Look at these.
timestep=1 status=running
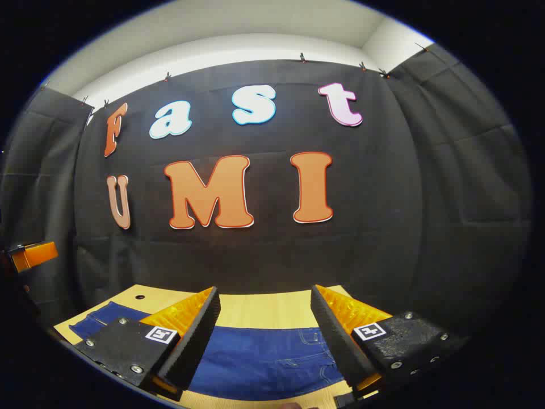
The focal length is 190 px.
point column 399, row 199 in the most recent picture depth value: 63.6 centimeters
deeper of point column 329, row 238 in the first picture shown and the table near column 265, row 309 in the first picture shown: Point column 329, row 238 in the first picture shown
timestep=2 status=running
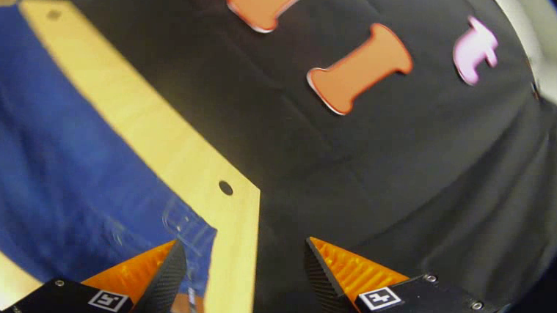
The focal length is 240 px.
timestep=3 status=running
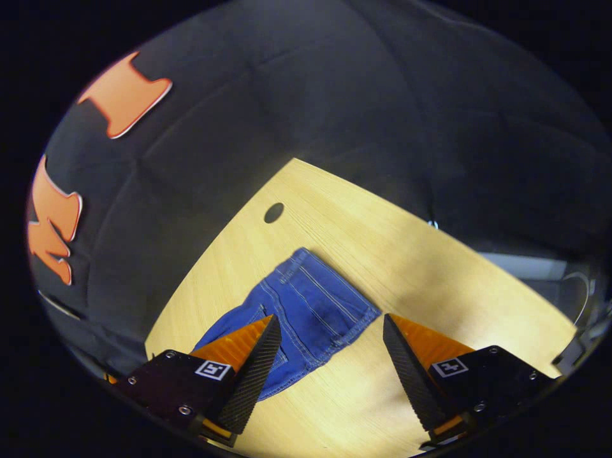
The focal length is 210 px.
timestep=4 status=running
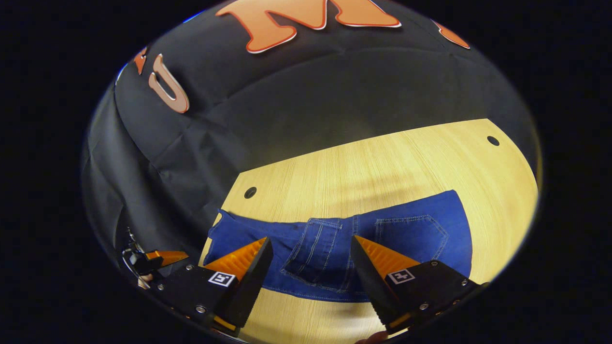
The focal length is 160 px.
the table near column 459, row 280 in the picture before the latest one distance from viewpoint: 18.0 centimeters
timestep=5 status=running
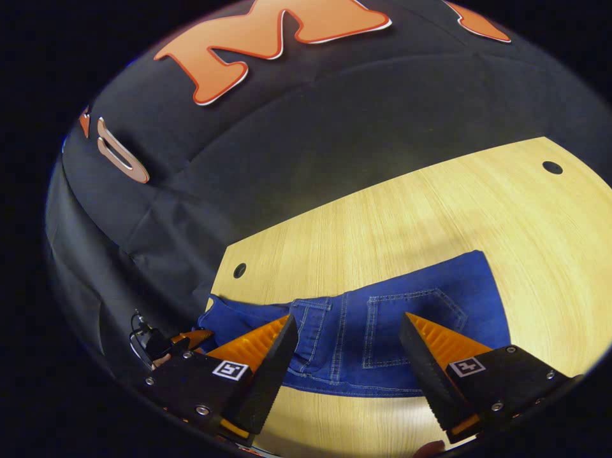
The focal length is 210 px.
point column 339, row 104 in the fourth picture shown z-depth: 36.3 centimeters
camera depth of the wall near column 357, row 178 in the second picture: 69.9 centimeters
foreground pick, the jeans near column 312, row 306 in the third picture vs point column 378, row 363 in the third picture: Point column 378, row 363 in the third picture
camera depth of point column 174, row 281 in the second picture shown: 10.5 centimeters
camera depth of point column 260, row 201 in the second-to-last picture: 45.8 centimeters
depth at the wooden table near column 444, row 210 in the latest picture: 30.3 centimeters
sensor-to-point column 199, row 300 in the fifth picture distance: 70.8 centimeters
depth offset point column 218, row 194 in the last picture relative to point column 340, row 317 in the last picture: 25.5 centimeters
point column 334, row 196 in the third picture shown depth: 36.9 centimeters
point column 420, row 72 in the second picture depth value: 53.1 centimeters
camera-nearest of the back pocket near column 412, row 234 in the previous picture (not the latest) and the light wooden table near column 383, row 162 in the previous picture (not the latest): The back pocket
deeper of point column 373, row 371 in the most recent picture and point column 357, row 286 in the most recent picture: Point column 357, row 286 in the most recent picture
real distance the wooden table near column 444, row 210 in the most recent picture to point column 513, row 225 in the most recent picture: 13.6 centimeters
